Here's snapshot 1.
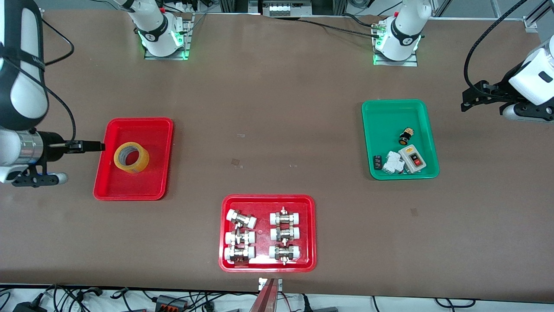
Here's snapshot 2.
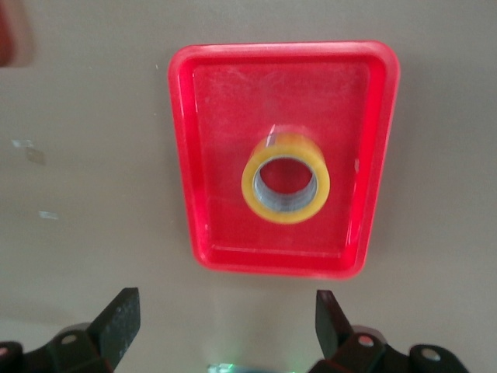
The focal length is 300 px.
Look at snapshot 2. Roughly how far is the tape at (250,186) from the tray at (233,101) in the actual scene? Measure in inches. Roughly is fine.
4 inches
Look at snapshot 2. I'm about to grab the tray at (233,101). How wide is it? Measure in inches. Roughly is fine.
10 inches
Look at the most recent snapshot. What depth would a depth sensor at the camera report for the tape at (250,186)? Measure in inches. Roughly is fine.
15 inches
